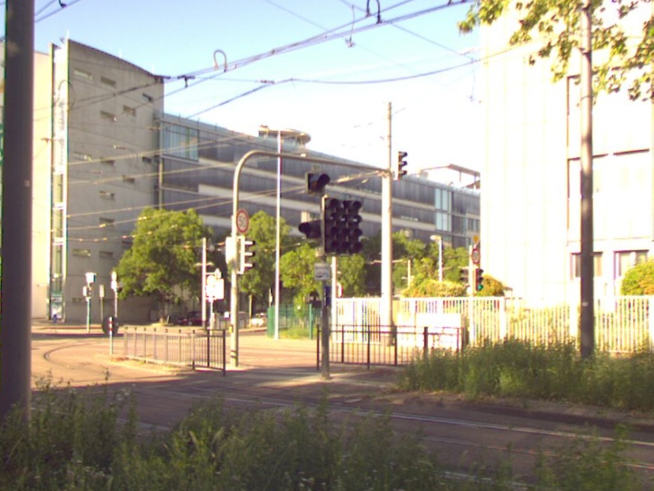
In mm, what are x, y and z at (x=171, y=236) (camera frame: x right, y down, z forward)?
(-14061, -822, 71192)

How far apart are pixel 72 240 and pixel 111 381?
226 feet

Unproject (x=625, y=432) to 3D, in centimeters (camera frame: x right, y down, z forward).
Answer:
(361, 223, 1013)

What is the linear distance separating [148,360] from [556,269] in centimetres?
3279

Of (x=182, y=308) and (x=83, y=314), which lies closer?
(x=83, y=314)

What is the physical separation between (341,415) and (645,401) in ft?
13.7

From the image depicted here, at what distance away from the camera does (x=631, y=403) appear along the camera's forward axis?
1147 centimetres

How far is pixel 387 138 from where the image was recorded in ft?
111

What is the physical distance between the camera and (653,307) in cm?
2806

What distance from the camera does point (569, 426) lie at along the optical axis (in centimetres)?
1052

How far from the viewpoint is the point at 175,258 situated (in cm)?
7068

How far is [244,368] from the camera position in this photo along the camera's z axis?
18907 millimetres

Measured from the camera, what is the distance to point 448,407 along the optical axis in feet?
39.4

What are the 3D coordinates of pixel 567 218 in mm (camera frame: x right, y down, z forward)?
(13559, -1431, 47509)

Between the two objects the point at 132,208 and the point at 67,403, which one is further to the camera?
the point at 132,208

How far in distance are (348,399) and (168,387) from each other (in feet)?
13.2

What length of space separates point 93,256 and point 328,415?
6456 centimetres

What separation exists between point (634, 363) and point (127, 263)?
6154 cm

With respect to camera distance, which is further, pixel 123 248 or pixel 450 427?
pixel 123 248

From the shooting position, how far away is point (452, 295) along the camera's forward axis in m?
38.2

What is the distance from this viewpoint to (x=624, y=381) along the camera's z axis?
1214cm

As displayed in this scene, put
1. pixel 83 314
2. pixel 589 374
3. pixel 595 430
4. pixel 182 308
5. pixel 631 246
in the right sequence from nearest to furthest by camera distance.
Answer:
pixel 595 430
pixel 589 374
pixel 631 246
pixel 83 314
pixel 182 308

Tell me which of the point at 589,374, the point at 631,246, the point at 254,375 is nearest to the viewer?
the point at 589,374
